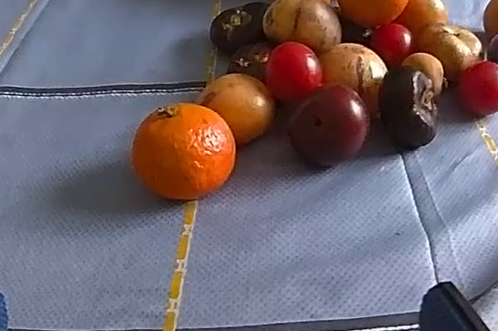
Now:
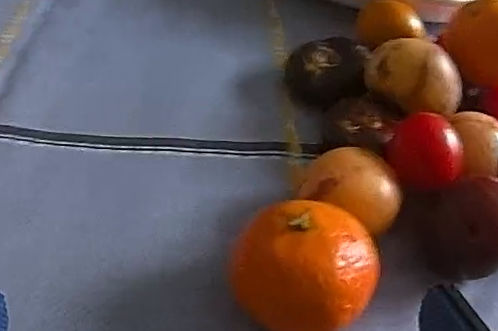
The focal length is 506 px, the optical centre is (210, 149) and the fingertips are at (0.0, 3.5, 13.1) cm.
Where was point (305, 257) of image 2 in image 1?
[168, 133]
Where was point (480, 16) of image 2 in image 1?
out of view
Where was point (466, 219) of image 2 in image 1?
[312, 115]
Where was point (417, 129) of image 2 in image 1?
[281, 54]
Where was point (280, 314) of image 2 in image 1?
[157, 175]
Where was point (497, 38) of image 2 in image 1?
out of view
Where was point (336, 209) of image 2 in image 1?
[204, 108]
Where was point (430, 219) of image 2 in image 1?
[291, 120]
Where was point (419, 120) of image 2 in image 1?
[284, 47]
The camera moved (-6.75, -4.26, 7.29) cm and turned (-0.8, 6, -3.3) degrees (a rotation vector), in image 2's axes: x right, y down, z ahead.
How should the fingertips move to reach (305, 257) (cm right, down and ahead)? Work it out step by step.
Match in image 1: (168, 133)
Lens distortion: small
Without the rotation = (168, 133) rotated by (0.8, -6, 3.3) degrees = (115, 122)
Shift in x = 115 - 305 = -190 px
Pixels from centre = 115 - 210 = -95 px
Depth = (focal length * move right - pixels from centre * move ahead) / shift = (506 * (-6.75) - (-95) * 7.29) / (-190) = (-3415.5 - (-692.55)) / (-190) = -2722.95 / (-190) = 14.3 cm
Right of the camera: about 2.8 cm
Down from the camera: about 3.2 cm
From the fingertips = (right, down, depth) - fingertips = (2.8, 3.2, 14.3) - (0.0, 3.5, 13.1) = (2.8, -0.3, 1.2) cm
Would closing now pinch that exact spot? maybe
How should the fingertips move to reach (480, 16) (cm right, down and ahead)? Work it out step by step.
Match in image 1: out of view, so can't triangulate
Depth: about 21.2 cm
Right of the camera: about 12.9 cm
Down from the camera: about -6.4 cm
From the fingertips = (right, down, depth) - fingertips = (12.9, -6.4, 21.2) - (0.0, 3.5, 13.1) = (12.9, -9.9, 8.1) cm
Would closing now pinch that exact spot? no
